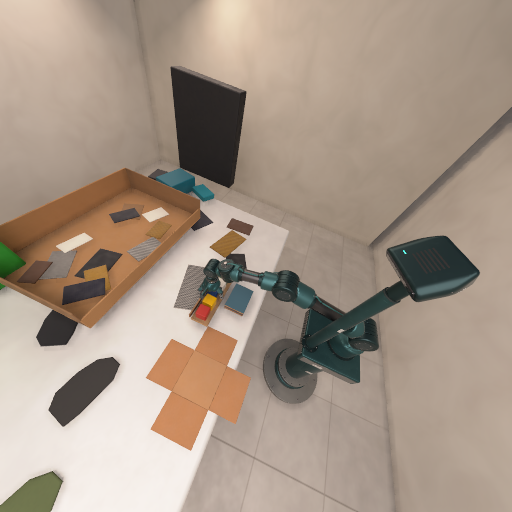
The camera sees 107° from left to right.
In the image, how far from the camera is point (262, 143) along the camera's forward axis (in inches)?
97.20

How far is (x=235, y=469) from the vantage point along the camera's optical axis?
120.2 centimetres

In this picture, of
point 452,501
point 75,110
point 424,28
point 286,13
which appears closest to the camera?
point 452,501

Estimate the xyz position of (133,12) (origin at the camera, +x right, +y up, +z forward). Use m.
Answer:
(-1.315, 2.613, 2.002)

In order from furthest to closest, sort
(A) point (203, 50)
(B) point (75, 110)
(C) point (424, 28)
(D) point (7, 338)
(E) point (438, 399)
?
(A) point (203, 50)
(B) point (75, 110)
(C) point (424, 28)
(E) point (438, 399)
(D) point (7, 338)

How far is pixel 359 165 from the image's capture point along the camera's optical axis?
2255mm

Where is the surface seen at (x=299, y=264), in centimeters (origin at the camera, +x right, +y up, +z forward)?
(56.4, -11.0, 242.0)

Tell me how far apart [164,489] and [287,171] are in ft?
9.49

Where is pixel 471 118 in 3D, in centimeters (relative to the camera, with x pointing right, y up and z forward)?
(196.6, 125.5, 170.2)

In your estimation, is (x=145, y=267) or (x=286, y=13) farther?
(x=286, y=13)

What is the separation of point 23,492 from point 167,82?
3467 mm

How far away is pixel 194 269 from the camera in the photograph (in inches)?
47.55

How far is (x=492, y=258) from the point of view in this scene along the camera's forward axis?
1.33 meters

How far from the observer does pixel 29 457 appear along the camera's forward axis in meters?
0.63

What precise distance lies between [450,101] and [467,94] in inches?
4.13

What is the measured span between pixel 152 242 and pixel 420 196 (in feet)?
10.18

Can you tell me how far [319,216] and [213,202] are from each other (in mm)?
1841

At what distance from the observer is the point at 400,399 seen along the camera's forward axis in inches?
60.32

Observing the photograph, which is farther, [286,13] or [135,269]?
[286,13]

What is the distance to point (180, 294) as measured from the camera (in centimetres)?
108.6

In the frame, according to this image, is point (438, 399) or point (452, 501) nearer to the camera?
point (452, 501)

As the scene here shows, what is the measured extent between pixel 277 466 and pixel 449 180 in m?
3.08

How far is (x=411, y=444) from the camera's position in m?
1.32
